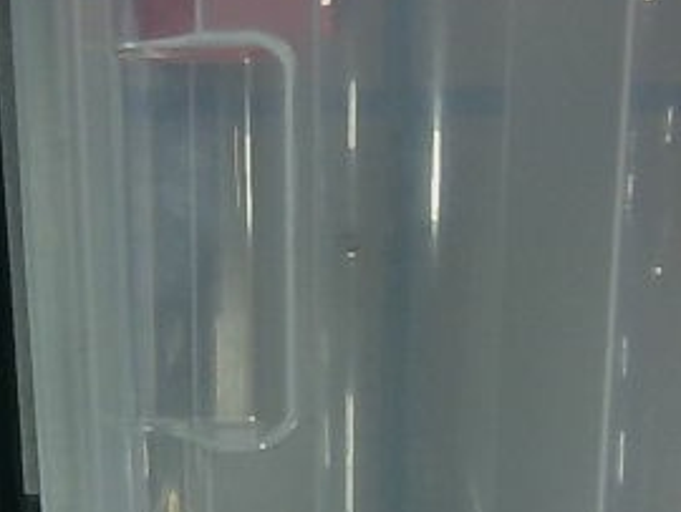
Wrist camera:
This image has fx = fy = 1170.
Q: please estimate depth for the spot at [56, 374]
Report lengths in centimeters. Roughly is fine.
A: The camera is 24 centimeters from the spot at [56, 374].
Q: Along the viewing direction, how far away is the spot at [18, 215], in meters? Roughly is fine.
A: Looks like 0.23 meters.
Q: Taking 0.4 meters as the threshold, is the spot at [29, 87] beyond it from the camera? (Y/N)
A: N
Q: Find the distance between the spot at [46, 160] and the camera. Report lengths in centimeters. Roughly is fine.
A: I'd estimate 23 centimeters.
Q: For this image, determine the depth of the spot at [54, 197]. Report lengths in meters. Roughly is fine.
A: 0.24 meters, roughly.
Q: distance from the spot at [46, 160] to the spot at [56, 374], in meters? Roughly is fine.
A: Around 0.04 meters.
